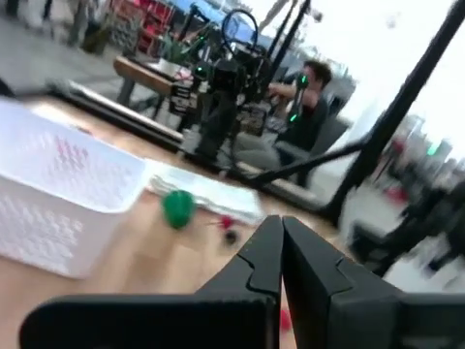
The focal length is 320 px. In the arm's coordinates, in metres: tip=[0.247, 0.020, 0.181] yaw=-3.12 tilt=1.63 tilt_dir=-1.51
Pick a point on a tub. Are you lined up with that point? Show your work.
Tub: pixel (33, 194)
Going straight down, the gripper lands: below the picture
Error right in the picture ≈ -0.146 m
Error up in the picture ≈ 0.131 m
Picture right, in the arm's axes = (cos(yaw), sin(yaw)) = (cos(-3.12), sin(-3.12)) = (-1.000, -0.022)
Picture up, in the arm's axes = (-sin(yaw), cos(yaw)) = (0.022, -1.000)
Move = error right × picture right + error up × picture up = -0.146 × (-1.000, -0.022) + 0.131 × (0.022, -1.000) = (0.149, -0.128) m
New position = tip + move = (0.247, 0.020) + (0.149, -0.128) = (0.396, -0.108) m
Length of the move = √(0.149² + (-0.128)²) = 0.196 m
Lined up (within 0.02 m)? 0.196 ≥ 0.02, so no
